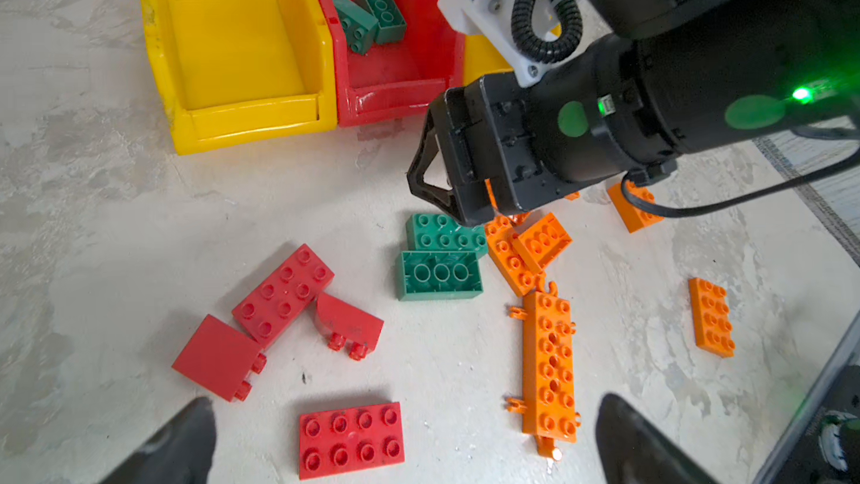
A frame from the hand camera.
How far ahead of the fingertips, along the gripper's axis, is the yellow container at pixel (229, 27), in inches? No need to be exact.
13 inches
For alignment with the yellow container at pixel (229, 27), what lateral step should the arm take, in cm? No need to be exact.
16 centimeters to the left
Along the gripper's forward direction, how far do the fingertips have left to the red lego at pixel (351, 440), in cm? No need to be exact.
9 centimeters
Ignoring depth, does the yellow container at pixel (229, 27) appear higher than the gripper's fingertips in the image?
yes
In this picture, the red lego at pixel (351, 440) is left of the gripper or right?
left
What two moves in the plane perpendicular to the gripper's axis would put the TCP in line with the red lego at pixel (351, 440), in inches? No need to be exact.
1 inch to the left / 6 inches down
